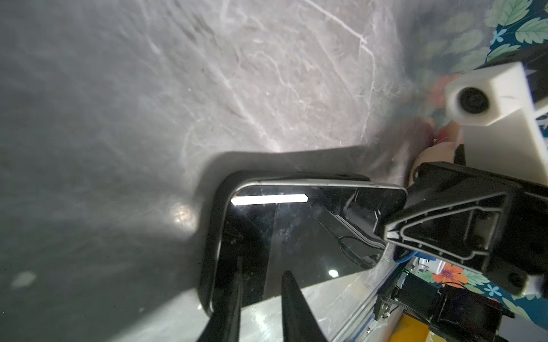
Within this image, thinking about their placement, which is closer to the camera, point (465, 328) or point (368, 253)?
point (368, 253)

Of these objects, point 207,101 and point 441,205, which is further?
point 441,205

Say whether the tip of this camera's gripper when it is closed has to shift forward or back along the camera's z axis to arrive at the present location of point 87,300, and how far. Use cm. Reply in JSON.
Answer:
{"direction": "back", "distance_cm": 2.4}

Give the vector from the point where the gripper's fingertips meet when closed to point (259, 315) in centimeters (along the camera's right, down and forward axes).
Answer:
(-0.2, 4.6, 4.5)

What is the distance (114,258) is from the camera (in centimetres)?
7.2

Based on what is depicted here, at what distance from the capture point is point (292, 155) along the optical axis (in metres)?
0.117

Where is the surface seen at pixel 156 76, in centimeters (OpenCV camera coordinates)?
(-3.6, -3.1, 6.5)

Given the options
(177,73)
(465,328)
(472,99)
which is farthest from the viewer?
(465,328)

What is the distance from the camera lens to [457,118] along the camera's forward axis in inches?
5.67

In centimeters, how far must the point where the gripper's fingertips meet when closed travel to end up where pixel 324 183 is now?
6.0

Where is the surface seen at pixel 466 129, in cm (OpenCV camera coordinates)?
(16.2, -3.3, 15.2)

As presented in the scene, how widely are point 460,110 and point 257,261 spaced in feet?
0.580

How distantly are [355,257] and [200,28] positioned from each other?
0.167 m

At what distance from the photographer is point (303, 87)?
108mm

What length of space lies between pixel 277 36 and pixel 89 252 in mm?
111

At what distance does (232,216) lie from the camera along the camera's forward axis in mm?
86

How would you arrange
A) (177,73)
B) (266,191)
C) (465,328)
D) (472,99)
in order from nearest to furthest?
(177,73) < (266,191) < (472,99) < (465,328)

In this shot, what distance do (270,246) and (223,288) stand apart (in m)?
0.029

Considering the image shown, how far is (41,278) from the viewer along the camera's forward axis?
0.060m

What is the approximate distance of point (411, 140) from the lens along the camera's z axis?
0.832 feet

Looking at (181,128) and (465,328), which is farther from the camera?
(465,328)

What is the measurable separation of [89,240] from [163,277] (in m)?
0.034

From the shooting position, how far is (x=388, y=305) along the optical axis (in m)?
0.398

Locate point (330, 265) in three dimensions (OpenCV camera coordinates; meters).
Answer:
(0.049, 0.062, 0.137)

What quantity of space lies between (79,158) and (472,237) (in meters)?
0.242

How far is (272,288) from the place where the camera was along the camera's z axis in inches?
4.36

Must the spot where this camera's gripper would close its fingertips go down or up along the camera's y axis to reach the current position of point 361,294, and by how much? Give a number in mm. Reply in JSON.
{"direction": "down", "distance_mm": 127}
